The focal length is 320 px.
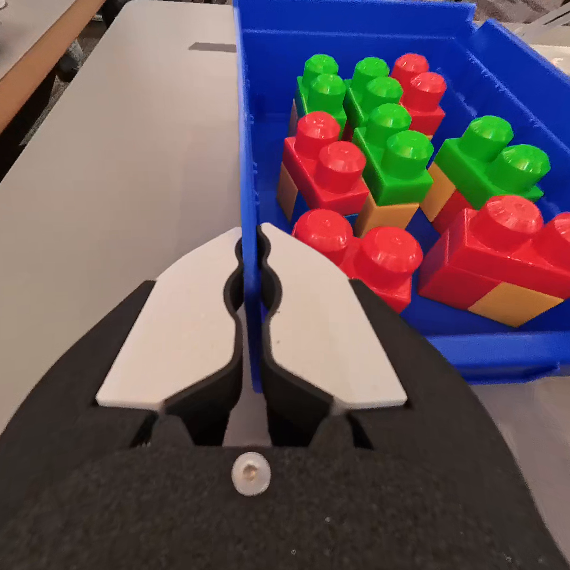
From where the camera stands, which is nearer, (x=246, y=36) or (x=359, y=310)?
(x=359, y=310)

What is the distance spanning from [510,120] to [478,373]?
0.190 m

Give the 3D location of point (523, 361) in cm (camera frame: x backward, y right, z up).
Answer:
(-15.2, 10.1, -3.1)

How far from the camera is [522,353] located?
15.3 cm

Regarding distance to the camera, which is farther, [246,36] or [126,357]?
[246,36]

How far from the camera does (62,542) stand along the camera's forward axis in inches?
1.71

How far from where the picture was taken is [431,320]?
21.2 centimetres

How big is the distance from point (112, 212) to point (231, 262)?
7.32 inches

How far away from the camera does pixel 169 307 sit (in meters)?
0.084

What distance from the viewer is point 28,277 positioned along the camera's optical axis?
19.8cm

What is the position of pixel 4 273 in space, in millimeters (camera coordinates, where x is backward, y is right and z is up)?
(-197, -189, 8)

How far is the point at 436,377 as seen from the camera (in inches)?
2.88

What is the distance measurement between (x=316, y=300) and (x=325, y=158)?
0.383 feet

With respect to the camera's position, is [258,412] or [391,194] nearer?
[258,412]

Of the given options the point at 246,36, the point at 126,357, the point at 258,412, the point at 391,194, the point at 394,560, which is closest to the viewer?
the point at 394,560

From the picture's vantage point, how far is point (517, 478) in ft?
0.196

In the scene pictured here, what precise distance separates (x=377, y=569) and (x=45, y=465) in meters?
0.052

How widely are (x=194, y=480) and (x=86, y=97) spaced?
1.313 ft

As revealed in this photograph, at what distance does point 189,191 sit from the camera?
0.256 metres

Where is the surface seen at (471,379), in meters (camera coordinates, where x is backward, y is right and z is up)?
(-0.170, 0.089, -0.044)

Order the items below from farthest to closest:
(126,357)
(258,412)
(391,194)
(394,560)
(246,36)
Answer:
(246,36) > (391,194) > (258,412) > (126,357) > (394,560)

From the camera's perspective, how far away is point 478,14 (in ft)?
8.501

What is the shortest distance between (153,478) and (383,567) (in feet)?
0.109
